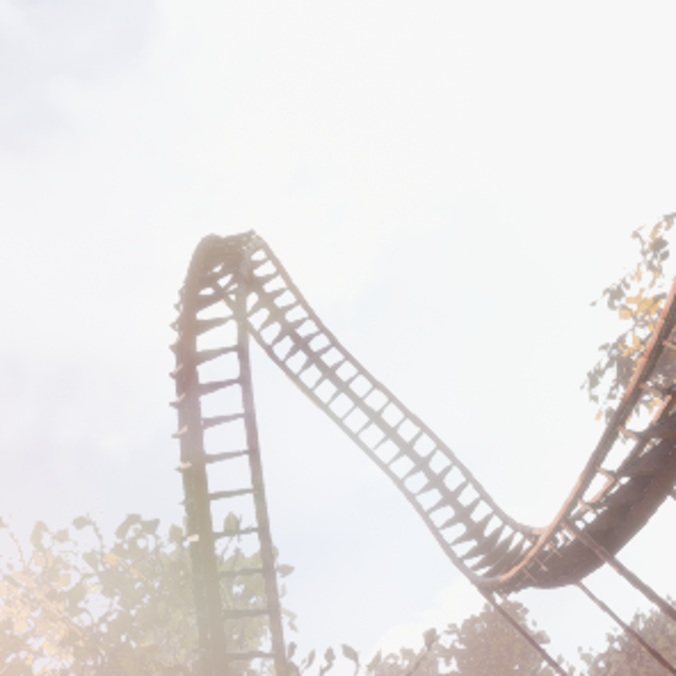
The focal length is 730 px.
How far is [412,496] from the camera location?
27.0 m

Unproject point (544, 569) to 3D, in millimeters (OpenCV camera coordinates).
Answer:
(4720, 5567, 18110)

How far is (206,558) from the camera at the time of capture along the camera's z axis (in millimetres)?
16172

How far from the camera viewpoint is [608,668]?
218 ft

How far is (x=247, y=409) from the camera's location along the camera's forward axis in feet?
57.7

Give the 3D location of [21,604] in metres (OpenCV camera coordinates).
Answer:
(-11.17, 9.37, 23.89)

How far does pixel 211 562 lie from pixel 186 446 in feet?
10.8

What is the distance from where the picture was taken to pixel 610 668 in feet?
217

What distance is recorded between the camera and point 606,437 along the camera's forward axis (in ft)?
43.7

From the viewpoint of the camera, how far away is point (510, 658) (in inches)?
2662

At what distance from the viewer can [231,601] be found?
22465 mm

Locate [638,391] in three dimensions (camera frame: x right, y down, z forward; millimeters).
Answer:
(4749, 923, 12801)

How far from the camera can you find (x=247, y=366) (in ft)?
59.0

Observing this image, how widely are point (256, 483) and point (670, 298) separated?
9.45 m

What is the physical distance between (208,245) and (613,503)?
1261cm
